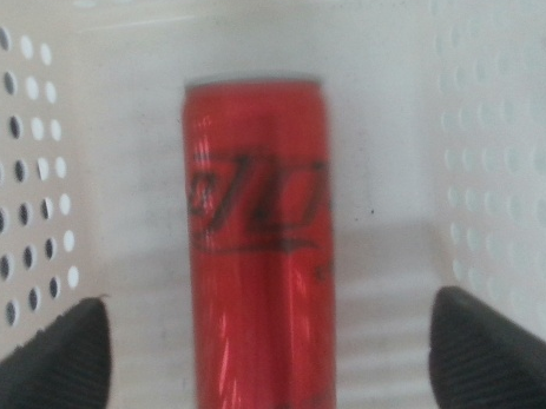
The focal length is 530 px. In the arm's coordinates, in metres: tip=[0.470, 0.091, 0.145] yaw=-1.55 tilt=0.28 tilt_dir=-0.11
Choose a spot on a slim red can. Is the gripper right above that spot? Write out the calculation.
Slim red can: at (256, 244)
Going straight down, the gripper lands at: (257, 272)
Offset right in the image ≈ 0.000 m
Offset up in the image ≈ 0.010 m
Image right, in the arm's axes = (cos(yaw), sin(yaw)) = (cos(-1.55), sin(-1.55)) = (0.021, -1.000)
Image up, in the arm's axes = (-sin(yaw), cos(yaw)) = (1.000, 0.021)
Move = offset right × image right + offset up × image up = 0.000 × (0.021, -1.000) + 0.010 × (1.000, 0.021) = (0.010, 0.000) m
Target = tip + move = (0.470, 0.091) + (0.010, 0.000) = (0.480, 0.091) m
Distance to move = √(0.010² + 0.000²) = 0.010 m
Lined up (within 0.02 m)? 0.010 < 0.02, so yes
